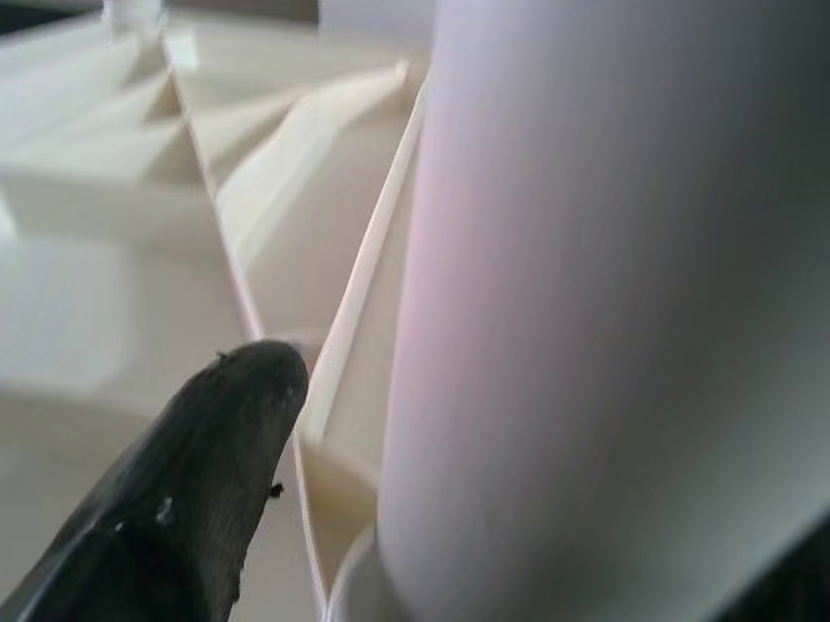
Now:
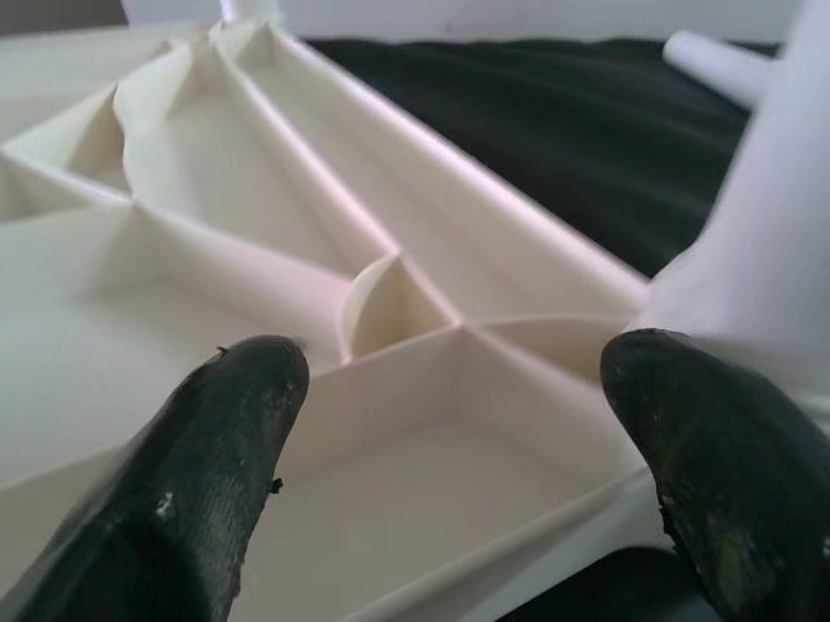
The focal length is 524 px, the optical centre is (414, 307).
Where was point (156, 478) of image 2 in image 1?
on the gripper
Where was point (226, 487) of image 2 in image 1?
on the gripper
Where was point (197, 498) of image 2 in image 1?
on the gripper
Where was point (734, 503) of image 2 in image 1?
on the gripper
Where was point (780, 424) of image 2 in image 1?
on the gripper
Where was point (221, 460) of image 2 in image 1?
on the gripper
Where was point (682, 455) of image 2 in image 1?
on the gripper
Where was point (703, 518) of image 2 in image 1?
on the gripper
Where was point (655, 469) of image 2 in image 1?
on the gripper
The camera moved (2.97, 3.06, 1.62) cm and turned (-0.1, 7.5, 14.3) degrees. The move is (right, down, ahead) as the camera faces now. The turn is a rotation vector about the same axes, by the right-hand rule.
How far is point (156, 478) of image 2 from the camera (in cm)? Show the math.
In image 1: it moves with the camera, so can't triangulate
Depth by eye ≈ 6.0 cm
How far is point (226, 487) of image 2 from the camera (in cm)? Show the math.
In image 1: it moves with the camera, so can't triangulate
Depth by eye ≈ 6.6 cm
